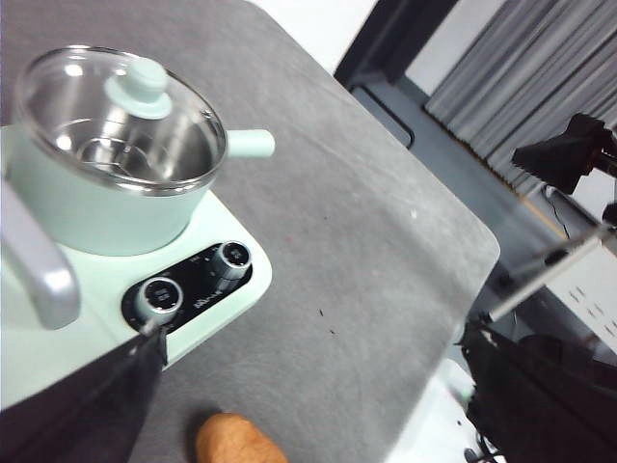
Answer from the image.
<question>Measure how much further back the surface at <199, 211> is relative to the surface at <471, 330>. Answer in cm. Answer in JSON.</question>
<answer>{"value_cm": 32.5}</answer>
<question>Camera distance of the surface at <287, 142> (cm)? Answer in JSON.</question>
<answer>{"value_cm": 71.2}</answer>
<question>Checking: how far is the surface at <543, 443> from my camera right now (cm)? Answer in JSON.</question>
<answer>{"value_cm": 8.7}</answer>
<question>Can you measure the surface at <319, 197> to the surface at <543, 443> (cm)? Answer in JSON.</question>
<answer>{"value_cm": 58.7}</answer>
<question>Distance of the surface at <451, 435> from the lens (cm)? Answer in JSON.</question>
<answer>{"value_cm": 50.9}</answer>
